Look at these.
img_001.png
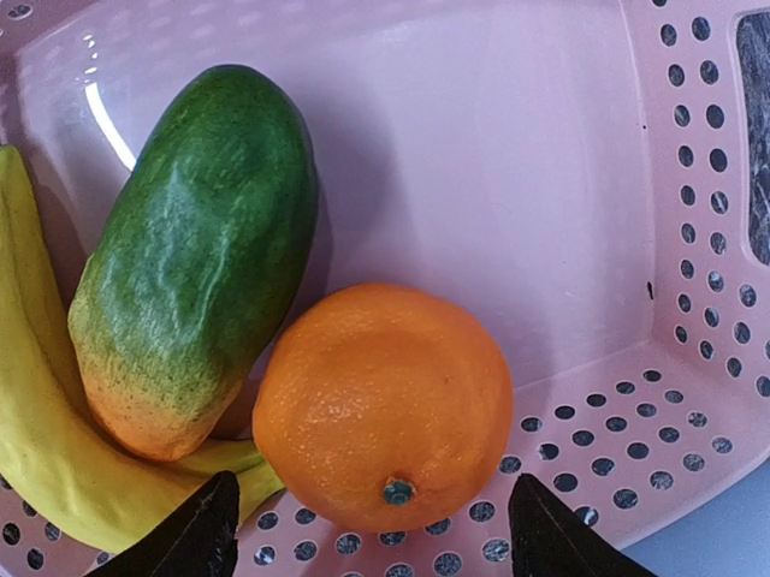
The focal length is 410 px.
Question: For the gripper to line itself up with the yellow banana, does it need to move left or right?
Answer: left

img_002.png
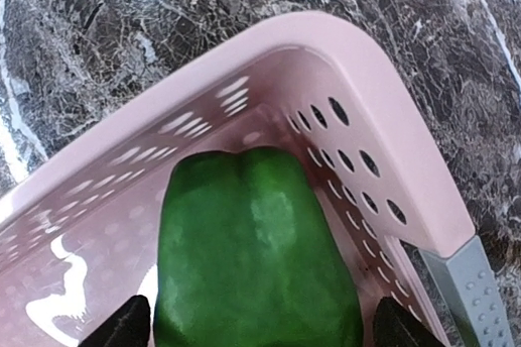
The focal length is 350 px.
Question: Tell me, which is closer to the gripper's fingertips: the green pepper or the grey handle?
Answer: the green pepper

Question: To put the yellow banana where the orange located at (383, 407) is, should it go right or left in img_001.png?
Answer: right

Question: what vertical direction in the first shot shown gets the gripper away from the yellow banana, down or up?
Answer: down

